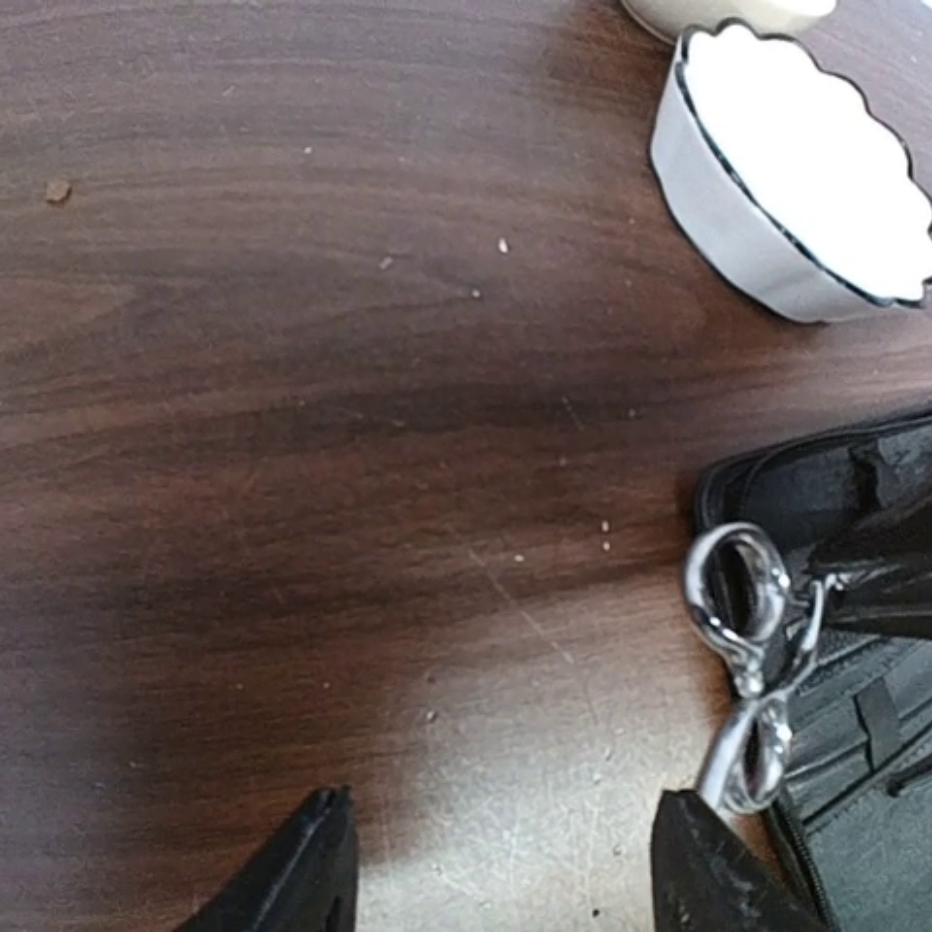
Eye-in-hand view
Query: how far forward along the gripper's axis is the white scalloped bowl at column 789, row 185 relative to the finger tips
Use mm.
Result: about 158 millimeters
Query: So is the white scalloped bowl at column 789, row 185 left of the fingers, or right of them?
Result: right
